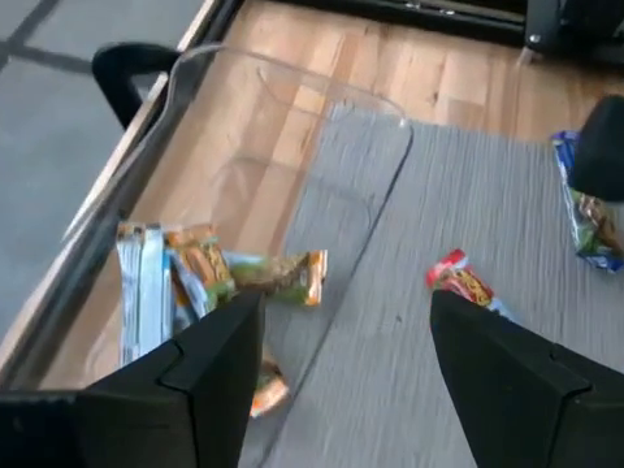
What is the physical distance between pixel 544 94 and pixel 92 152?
1.412 metres

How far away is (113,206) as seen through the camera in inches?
14.00

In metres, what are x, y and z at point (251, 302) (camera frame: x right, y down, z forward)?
(-0.014, 0.015, 0.095)

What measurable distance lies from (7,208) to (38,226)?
0.452ft

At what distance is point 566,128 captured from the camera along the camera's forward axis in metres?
0.394

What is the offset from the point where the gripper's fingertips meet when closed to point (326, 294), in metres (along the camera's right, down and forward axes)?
(0.000, 0.026, 0.215)

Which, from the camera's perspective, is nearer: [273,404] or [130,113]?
[273,404]

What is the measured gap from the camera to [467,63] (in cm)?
43.3

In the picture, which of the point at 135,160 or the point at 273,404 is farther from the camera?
the point at 135,160

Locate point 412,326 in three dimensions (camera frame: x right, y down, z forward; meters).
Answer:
(0.075, 0.069, 0.311)

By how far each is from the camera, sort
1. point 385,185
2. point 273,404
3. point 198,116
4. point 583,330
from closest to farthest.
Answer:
1. point 273,404
2. point 583,330
3. point 385,185
4. point 198,116

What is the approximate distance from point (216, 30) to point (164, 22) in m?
1.543

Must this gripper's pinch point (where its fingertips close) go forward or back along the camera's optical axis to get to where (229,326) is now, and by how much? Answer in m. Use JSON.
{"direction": "back", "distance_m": 0.028}

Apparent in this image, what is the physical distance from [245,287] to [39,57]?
184.6cm

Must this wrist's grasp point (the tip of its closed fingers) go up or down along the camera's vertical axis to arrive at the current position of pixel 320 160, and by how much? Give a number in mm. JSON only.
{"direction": "up", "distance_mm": 86}

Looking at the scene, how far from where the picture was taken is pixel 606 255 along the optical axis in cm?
32.2

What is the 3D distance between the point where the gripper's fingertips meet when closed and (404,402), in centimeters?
21.0

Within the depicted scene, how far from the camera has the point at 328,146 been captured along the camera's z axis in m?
0.387

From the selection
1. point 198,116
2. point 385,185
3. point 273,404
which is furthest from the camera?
point 198,116

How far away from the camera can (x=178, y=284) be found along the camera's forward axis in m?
0.293

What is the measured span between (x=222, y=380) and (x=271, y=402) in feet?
0.731

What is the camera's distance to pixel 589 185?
24.8 cm

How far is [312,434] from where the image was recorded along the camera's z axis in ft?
0.918

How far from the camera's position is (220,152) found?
38.6 cm

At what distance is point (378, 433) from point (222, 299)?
13.8 centimetres

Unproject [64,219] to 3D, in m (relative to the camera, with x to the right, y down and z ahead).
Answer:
(-0.767, -0.046, 1.308)

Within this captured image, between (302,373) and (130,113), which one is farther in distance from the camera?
(130,113)
